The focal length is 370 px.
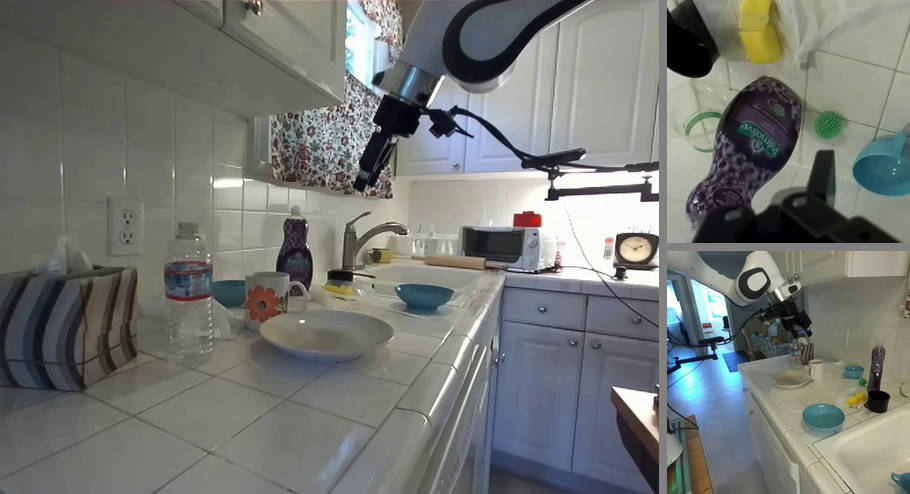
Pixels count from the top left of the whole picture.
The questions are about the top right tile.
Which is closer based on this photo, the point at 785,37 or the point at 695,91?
the point at 785,37

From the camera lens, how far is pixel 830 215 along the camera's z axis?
0.108 metres

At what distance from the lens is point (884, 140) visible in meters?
0.521

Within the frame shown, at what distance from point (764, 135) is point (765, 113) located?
0.032 metres

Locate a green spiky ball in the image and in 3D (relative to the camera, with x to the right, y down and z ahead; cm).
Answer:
(828,125), at (5.5, 0.5, 51.8)

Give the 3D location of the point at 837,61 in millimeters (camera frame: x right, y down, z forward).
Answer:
(61, -75, 465)

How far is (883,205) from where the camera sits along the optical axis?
0.606m

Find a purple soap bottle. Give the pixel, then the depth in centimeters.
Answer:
(756, 134), 46.8 centimeters

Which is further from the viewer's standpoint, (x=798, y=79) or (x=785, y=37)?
(x=798, y=79)

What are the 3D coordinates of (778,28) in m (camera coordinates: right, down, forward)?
(-0.011, -0.110, 0.453)

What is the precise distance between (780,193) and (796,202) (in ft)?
1.708

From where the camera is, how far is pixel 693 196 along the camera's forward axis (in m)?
0.435

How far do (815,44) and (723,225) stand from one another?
1.168 ft

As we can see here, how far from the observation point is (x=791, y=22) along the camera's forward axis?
1.389 ft

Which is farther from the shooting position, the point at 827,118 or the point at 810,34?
the point at 827,118

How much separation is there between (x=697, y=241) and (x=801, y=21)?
0.350 m

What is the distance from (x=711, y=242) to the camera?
0.338 ft

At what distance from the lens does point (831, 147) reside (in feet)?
1.947

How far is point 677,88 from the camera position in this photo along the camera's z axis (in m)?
0.608
